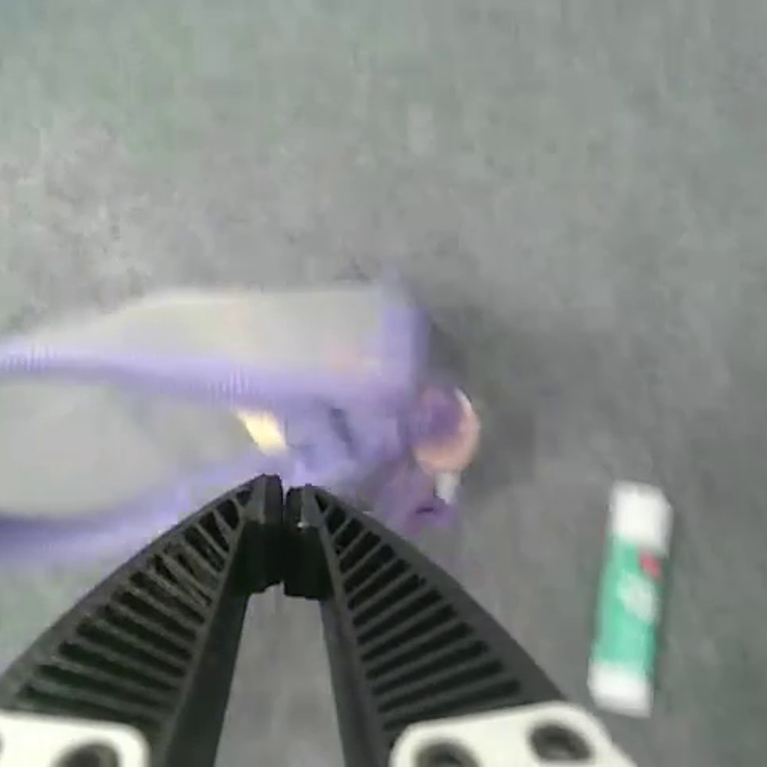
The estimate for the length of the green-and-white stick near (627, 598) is 9 centimetres.
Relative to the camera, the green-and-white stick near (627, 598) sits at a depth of 29 centimetres.
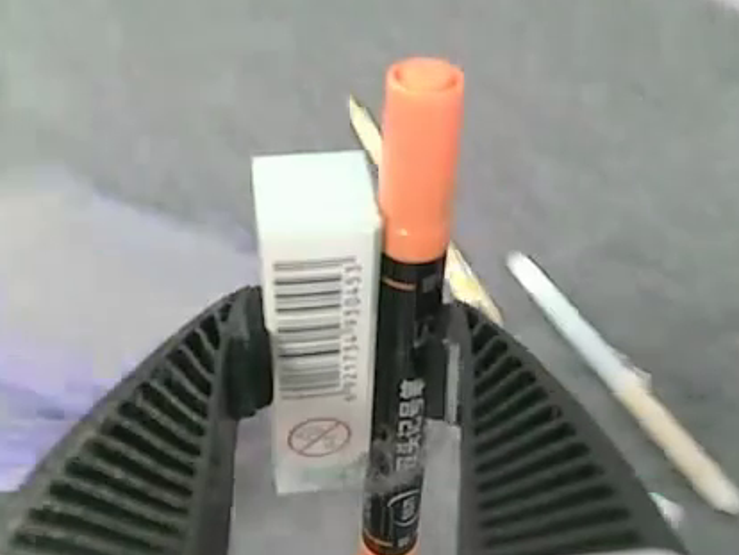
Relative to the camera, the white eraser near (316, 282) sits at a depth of 12 centimetres.
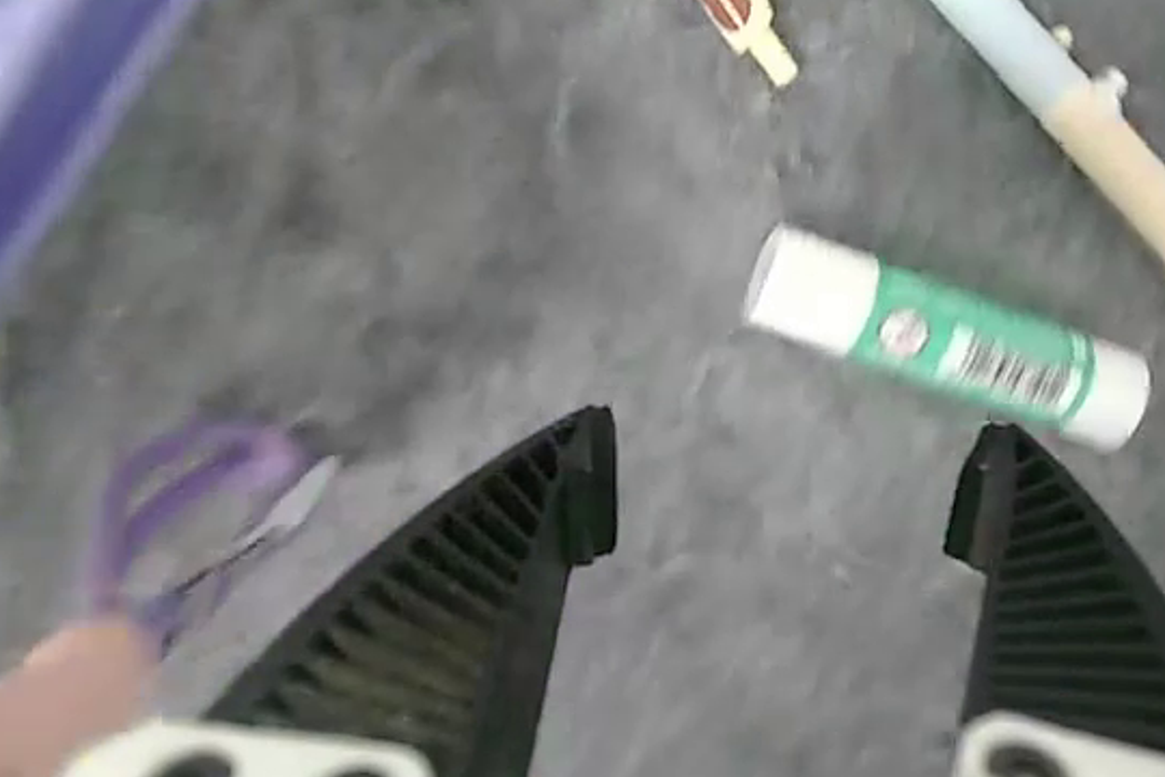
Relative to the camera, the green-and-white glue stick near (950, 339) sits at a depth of 20 centimetres.
